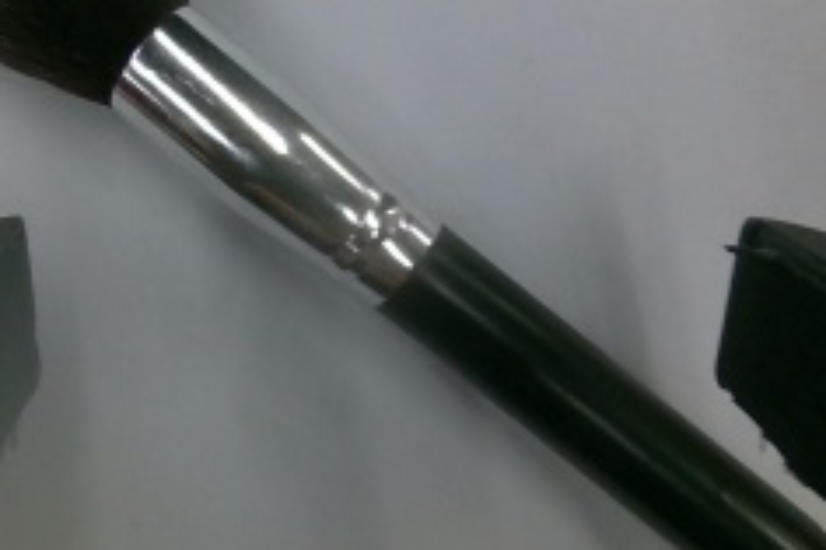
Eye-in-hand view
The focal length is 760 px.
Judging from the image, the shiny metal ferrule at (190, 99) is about 4.9 cm long.
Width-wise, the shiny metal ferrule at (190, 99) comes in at 1.6 cm.
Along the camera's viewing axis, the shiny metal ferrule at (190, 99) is 10.7 cm out.
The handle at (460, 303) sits 11.0 cm from the camera.
